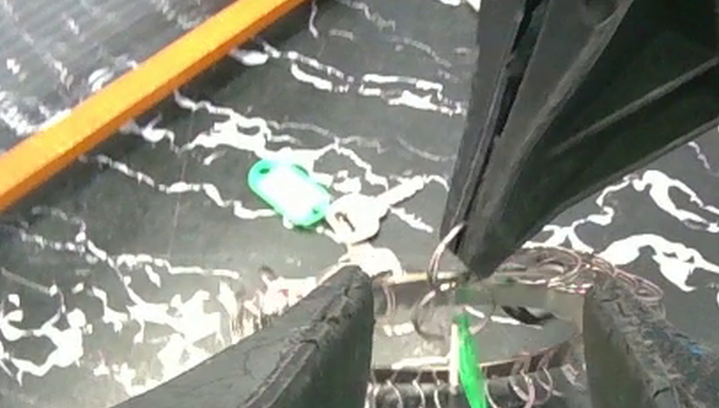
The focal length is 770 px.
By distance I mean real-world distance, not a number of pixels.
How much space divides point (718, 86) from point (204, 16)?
34.7cm

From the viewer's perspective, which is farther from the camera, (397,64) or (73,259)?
(397,64)

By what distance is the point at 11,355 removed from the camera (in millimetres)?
353

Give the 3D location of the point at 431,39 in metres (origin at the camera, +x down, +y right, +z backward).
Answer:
(-0.096, 0.043, -0.446)

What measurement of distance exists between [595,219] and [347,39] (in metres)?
0.18

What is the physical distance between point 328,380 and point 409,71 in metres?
0.34

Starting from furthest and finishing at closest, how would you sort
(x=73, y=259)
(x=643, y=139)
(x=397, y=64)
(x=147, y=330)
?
(x=397, y=64) → (x=73, y=259) → (x=147, y=330) → (x=643, y=139)

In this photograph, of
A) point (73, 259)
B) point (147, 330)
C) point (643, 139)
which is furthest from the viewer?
point (73, 259)

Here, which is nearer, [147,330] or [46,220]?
[147,330]

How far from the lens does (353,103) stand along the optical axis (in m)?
0.42

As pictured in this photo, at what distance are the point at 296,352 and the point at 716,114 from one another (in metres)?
0.13

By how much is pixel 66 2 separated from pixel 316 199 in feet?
0.67

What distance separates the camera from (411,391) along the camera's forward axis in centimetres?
32.9

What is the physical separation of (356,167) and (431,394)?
4.94 inches

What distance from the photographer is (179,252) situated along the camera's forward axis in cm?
37.7

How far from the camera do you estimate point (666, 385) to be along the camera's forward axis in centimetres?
8.3

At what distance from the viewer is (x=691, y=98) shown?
0.18 m

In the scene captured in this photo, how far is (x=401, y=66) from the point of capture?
0.44 meters

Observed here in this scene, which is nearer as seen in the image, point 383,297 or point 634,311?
point 634,311

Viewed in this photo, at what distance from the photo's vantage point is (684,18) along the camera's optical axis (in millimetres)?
161

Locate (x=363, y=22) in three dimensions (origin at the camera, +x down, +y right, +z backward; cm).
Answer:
(-10.7, 0.4, -45.7)

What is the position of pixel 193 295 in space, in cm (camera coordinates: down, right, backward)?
(4.1, -7.3, -36.3)

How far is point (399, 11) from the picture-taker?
46.1 cm
